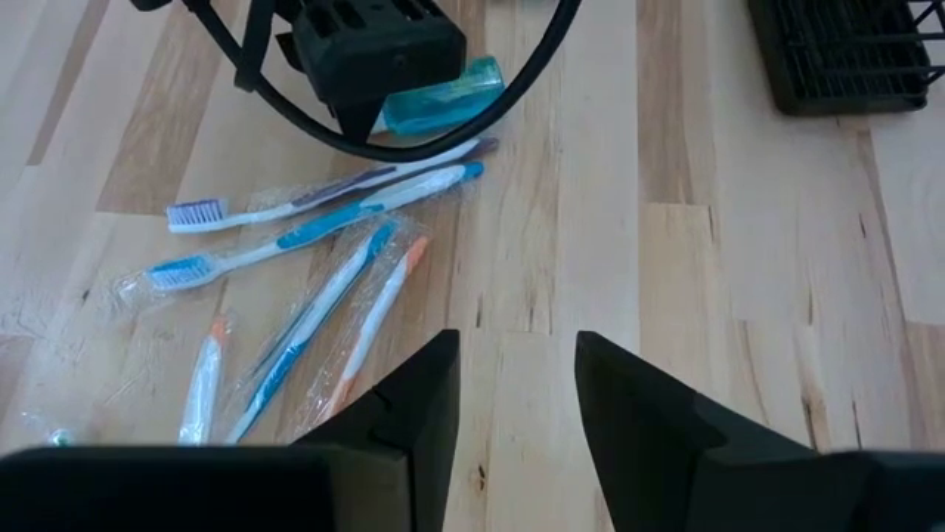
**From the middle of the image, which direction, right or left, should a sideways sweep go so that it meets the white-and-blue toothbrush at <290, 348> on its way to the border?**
left

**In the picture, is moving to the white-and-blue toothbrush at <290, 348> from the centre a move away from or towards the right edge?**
away from

